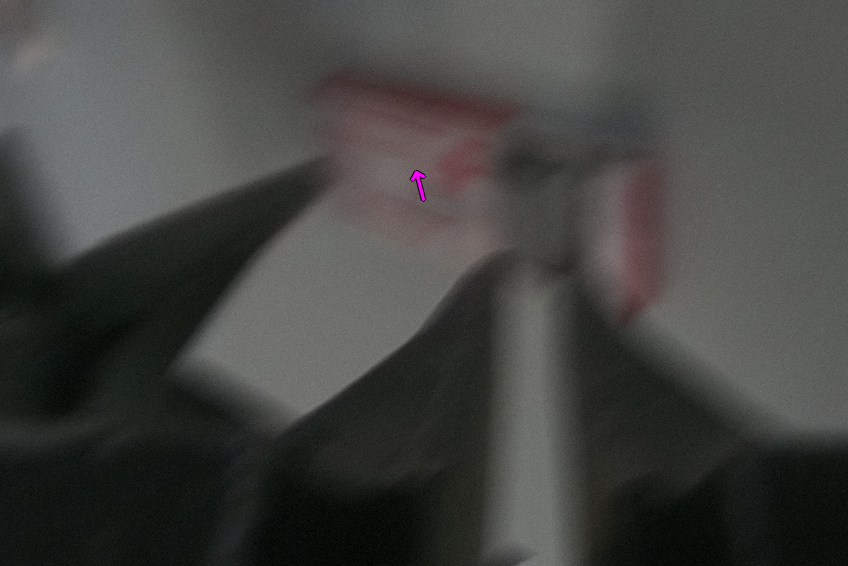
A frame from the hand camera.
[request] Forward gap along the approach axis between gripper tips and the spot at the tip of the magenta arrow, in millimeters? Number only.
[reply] 61
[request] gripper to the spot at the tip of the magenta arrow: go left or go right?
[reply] left
